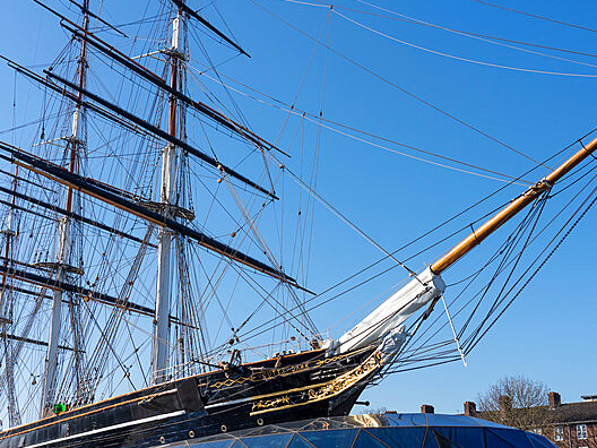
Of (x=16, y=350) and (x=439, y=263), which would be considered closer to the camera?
(x=439, y=263)

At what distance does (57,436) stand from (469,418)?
20.2 metres

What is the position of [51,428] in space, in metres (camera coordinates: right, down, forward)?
(-11.28, 9.36, 31.31)

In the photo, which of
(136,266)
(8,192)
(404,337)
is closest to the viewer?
(404,337)

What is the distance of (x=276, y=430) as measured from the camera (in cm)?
1897

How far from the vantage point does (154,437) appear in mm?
24103

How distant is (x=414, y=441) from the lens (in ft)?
55.0

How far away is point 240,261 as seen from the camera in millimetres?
35838

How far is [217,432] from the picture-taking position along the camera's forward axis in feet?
73.0

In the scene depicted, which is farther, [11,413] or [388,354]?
[11,413]

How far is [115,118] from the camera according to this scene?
34508mm

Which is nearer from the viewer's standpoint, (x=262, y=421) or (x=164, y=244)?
(x=262, y=421)

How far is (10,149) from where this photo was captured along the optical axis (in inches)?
1416

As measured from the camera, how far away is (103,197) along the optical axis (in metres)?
31.6

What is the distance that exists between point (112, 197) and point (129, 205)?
0.87 metres

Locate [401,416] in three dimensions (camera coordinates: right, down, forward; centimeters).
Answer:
(288, 536, 1865)

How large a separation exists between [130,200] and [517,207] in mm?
20510

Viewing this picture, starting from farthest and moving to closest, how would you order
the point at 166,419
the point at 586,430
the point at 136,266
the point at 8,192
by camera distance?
1. the point at 586,430
2. the point at 8,192
3. the point at 136,266
4. the point at 166,419

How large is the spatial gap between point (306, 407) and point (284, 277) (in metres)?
10.9

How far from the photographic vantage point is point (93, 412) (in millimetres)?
27526

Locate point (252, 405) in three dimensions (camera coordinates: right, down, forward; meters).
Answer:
(-1.46, 5.88, 21.89)

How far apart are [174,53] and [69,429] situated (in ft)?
66.2

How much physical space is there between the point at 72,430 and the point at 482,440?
1905cm
